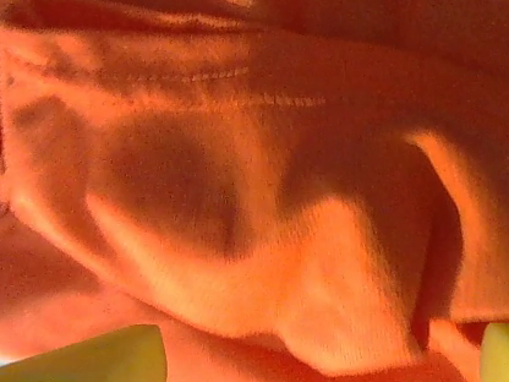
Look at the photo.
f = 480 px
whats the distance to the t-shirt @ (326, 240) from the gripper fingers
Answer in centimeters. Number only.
2.4
